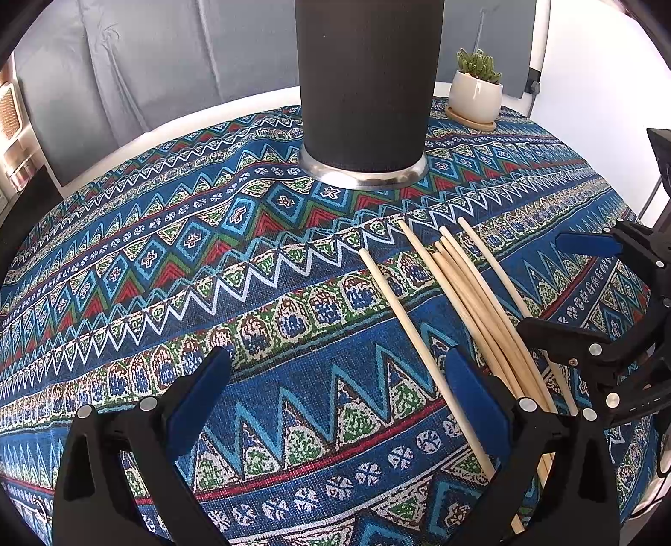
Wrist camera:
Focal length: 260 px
depth from camera for the spot at (479, 183)
Answer in inches. Return JSON. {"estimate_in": 7.9}
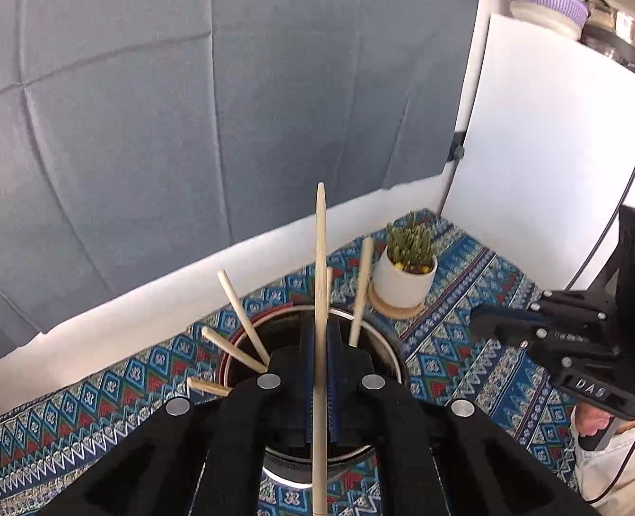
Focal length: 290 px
depth from camera for the spot at (260, 404)
Answer in inches. Return JSON. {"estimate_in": 2.8}
